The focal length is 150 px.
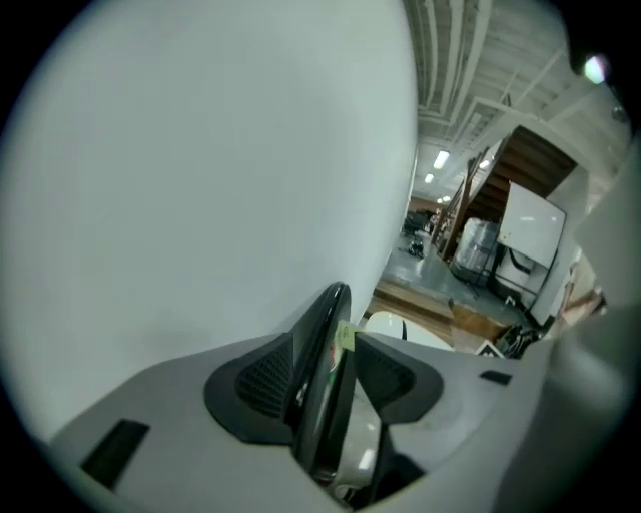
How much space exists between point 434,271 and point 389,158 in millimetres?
2700

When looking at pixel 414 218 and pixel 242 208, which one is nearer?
pixel 242 208

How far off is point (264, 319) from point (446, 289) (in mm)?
2541

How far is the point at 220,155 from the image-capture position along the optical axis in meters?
0.08

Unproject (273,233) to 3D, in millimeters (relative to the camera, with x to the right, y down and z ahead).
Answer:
(-48, -24, 144)

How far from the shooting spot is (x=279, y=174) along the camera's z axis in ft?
0.41

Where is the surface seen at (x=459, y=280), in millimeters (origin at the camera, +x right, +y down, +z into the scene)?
(2486, 396, 2179)

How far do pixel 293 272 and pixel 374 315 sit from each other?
0.83 m

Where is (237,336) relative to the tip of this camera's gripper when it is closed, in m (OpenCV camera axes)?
(-0.099, 0.030, 0.030)

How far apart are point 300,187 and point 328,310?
0.550ft

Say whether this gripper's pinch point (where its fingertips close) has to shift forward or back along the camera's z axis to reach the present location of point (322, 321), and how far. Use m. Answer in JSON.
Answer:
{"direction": "forward", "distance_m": 0.087}

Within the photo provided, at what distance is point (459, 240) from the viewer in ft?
9.04

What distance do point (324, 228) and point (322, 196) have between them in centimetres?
5.1

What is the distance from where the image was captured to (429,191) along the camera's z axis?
5499mm

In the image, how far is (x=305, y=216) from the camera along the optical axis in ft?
0.59

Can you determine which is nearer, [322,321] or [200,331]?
[200,331]

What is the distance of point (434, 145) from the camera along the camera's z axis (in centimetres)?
235.8

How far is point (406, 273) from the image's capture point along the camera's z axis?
2166 mm

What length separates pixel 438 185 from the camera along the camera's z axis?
519.5 centimetres

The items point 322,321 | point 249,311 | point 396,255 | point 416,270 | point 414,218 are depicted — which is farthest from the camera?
point 414,218

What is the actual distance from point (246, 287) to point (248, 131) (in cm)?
13.0

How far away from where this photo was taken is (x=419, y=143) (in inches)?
101.59

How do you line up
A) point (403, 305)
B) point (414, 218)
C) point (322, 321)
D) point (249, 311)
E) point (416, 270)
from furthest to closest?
point (414, 218) → point (416, 270) → point (403, 305) → point (322, 321) → point (249, 311)

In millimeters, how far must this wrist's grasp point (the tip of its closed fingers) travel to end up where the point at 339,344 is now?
154

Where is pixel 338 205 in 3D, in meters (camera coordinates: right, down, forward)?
(0.026, -0.088, 0.245)

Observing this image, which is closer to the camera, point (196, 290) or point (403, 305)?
point (196, 290)

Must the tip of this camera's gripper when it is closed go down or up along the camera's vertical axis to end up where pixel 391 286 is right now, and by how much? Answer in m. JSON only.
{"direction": "down", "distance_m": 0.314}
